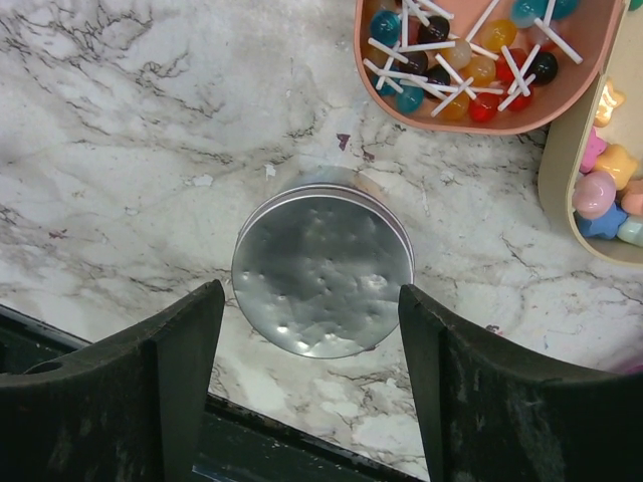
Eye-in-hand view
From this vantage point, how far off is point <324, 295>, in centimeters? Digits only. 18.2
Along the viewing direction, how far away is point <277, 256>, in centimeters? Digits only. 17.7
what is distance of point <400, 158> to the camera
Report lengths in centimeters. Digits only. 22.2
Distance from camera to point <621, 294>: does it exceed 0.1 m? Yes
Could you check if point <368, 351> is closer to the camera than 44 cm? Yes
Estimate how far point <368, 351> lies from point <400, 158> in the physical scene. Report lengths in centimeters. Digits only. 13.2
